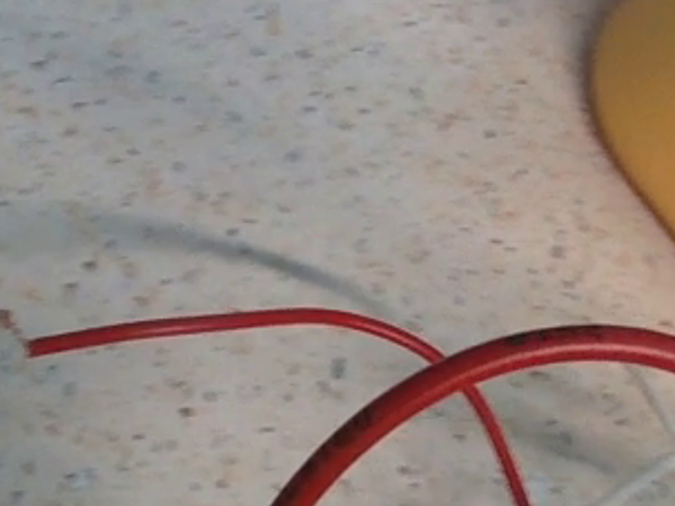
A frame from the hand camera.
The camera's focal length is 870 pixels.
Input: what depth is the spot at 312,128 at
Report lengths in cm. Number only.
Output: 23.0
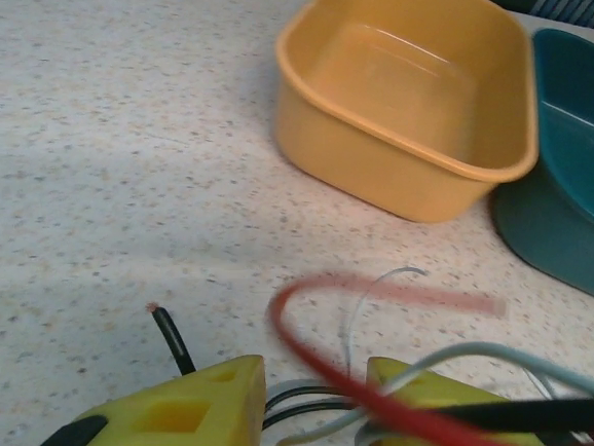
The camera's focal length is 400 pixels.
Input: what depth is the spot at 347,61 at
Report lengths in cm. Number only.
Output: 35.1
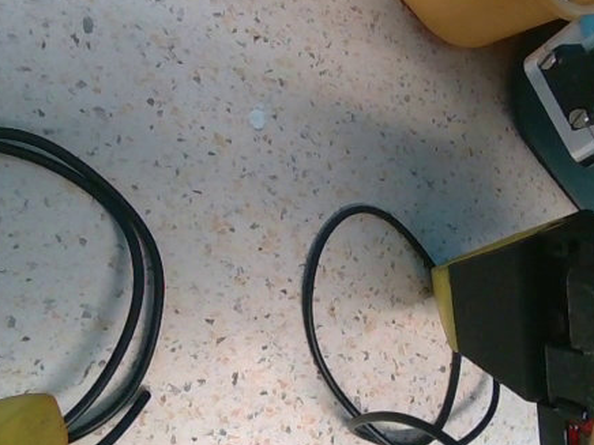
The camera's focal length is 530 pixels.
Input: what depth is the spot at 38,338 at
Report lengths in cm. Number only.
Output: 15.1
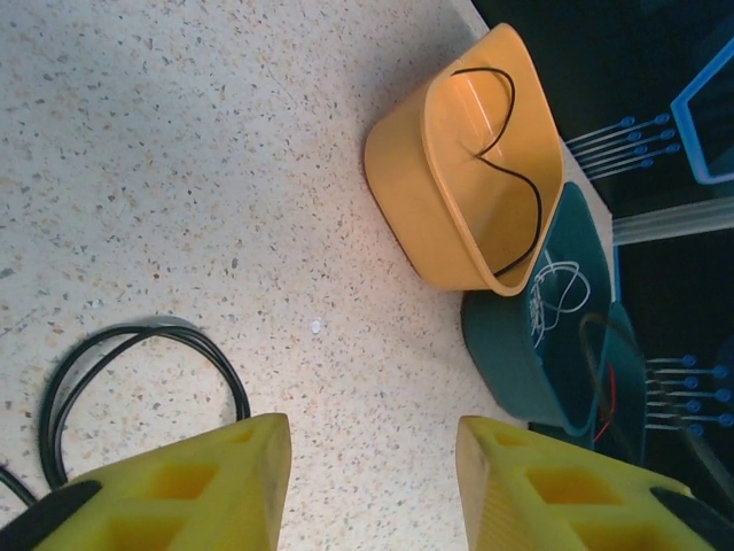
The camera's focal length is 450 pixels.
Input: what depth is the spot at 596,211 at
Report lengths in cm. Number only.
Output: 76.7
